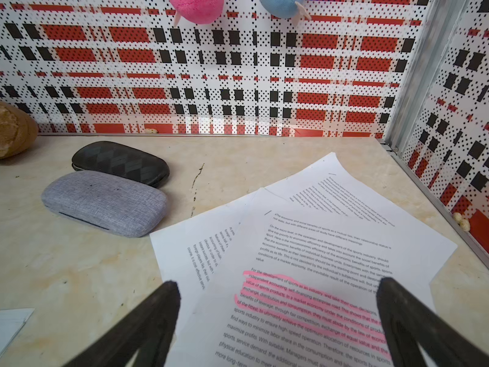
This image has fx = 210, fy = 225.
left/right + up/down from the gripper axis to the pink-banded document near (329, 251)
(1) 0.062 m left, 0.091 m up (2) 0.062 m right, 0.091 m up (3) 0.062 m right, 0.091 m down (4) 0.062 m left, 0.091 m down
3
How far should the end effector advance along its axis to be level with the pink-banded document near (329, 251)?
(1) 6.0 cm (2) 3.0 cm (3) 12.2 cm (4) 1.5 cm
3
